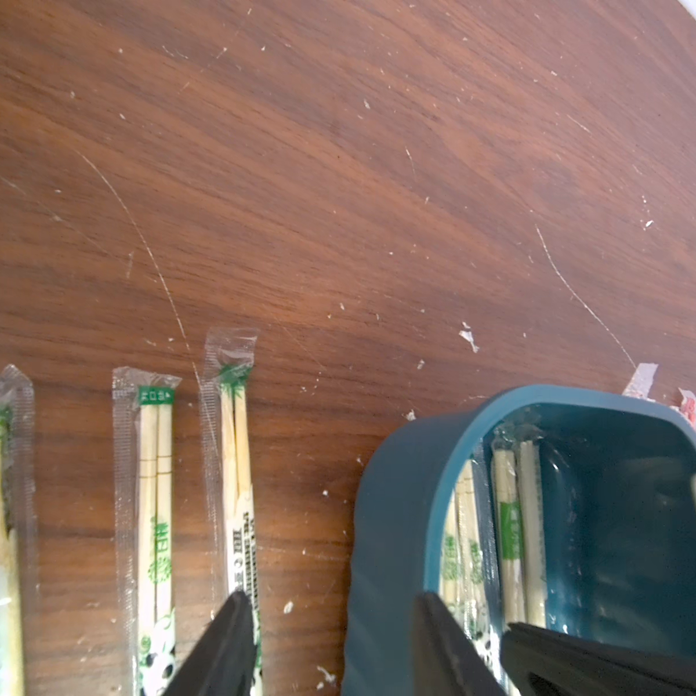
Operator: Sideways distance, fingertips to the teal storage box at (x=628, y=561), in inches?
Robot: The lateral move that lines the hand up with the teal storage box is 6.1 inches to the right.
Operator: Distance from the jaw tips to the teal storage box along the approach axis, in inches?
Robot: Along the gripper's pointing direction, the teal storage box lies ahead of the fingertips by 3.0 inches.
